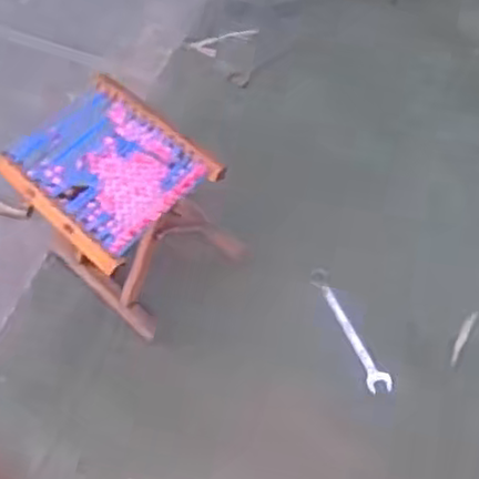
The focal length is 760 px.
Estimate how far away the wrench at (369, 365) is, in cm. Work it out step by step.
Opposite edges: (320, 269), (385, 393)
Physical span across the line of sight ≈ 24.4 cm
Apparent span = sqrt((385 - 320)^2 + (393 - 269)^2) = 140 px
Depth = focal length * physical span / apparent span = 760 * 24.4 / 140 = 132.5 cm
